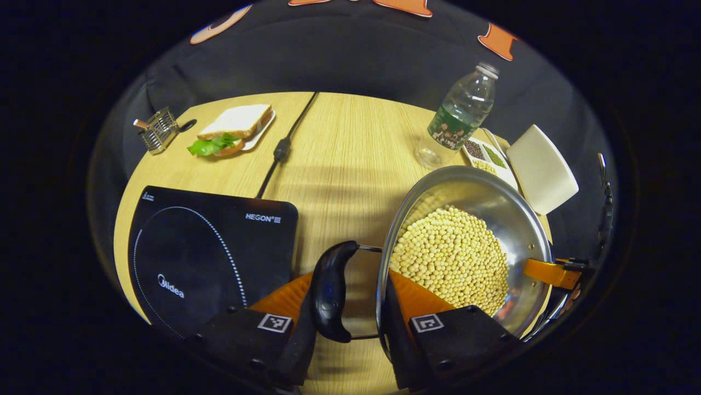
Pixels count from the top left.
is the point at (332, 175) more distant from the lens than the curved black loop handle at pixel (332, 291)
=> Yes.
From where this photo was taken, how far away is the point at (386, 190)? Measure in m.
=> About 0.240 meters.
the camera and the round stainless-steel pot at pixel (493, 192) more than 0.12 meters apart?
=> Yes.
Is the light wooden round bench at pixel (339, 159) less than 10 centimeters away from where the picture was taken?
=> No.
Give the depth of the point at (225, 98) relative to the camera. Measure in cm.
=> Approximately 38.2 centimeters.
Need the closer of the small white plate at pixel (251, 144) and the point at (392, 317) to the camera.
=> It's the point at (392, 317).
